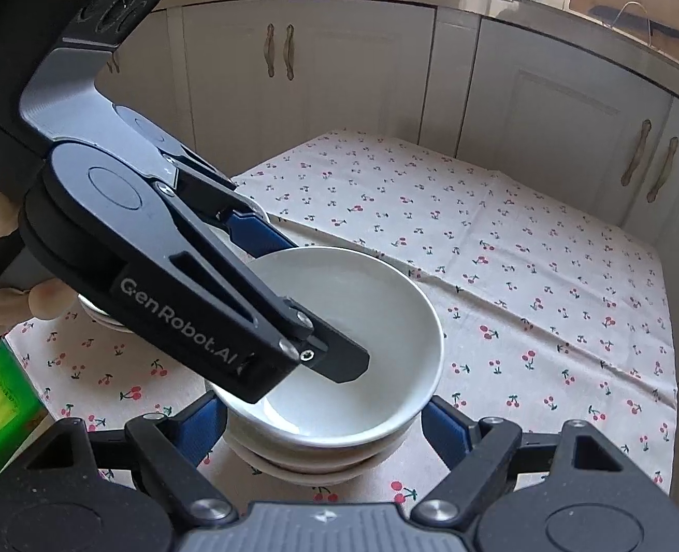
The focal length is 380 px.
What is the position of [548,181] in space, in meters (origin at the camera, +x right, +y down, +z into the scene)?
(0.420, -0.196, 0.680)

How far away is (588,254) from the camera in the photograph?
408 mm

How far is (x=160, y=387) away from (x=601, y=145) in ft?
2.55

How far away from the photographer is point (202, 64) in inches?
38.14

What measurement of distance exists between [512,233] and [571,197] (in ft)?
1.23

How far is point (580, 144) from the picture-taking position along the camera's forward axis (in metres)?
0.60

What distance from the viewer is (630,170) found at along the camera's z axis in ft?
1.83

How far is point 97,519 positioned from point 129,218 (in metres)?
0.06

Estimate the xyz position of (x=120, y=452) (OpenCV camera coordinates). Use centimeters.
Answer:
(-5.7, 4.5, 8.2)

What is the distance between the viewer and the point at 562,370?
0.900ft

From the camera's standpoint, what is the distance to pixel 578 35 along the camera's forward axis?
1.493ft

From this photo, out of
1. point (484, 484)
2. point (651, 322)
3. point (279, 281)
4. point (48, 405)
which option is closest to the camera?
point (484, 484)

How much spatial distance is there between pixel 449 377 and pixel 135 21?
0.28m

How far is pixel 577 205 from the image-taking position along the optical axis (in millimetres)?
666

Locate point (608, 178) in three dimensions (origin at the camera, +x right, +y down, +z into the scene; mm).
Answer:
(519, -200, 597)

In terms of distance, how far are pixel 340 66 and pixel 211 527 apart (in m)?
0.90

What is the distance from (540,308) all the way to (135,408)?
355 millimetres

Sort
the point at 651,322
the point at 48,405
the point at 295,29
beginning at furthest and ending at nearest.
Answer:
the point at 295,29 > the point at 651,322 > the point at 48,405

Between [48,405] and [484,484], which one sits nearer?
[484,484]

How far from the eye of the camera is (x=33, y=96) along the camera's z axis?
0.242 ft

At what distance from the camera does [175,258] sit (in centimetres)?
8.5

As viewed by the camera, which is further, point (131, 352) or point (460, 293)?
point (460, 293)

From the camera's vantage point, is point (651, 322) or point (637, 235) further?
point (637, 235)
